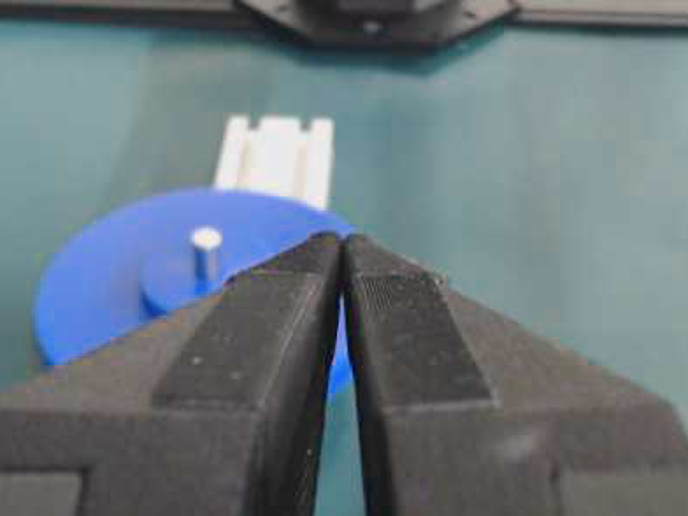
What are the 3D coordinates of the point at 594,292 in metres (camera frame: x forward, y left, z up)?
(0.457, -0.103, -0.014)

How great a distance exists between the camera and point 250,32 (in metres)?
0.664

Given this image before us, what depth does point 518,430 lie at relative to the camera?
82 mm

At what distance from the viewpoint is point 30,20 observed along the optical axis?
2.203ft

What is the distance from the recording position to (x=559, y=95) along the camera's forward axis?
0.597 meters

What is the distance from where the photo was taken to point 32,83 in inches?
24.08

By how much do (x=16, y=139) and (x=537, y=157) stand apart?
0.259 meters

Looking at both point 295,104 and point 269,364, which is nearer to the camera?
point 269,364

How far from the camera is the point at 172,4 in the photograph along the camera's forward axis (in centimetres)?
64.8

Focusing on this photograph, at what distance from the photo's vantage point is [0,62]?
63.3cm

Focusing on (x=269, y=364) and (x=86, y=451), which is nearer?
(x=86, y=451)

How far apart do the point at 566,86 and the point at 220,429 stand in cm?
54.7

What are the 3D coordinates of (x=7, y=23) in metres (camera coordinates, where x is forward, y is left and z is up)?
(0.675, 0.203, 0.142)

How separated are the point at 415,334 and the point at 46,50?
576 millimetres

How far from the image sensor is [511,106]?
0.588m

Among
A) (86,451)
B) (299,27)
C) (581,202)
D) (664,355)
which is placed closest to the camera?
(86,451)

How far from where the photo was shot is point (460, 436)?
0.082 m

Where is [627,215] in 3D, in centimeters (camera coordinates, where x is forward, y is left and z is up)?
(50.3, -12.8, 1.9)

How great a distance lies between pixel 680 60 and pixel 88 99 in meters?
0.332

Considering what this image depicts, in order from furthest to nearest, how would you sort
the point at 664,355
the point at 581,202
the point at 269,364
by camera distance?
the point at 581,202
the point at 664,355
the point at 269,364

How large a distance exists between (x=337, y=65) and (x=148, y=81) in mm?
106

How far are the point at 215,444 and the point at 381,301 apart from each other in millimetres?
46

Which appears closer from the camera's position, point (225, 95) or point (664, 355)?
point (664, 355)
